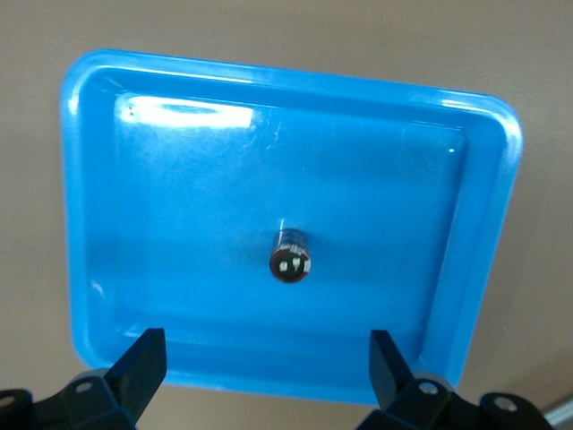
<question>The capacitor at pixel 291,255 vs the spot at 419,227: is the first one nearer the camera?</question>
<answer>yes</answer>
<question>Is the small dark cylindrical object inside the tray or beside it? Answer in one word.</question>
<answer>Inside</answer>
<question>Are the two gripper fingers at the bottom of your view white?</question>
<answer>No, they're black.</answer>
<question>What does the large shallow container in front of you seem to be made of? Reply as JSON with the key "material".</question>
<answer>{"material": "plastic"}</answer>
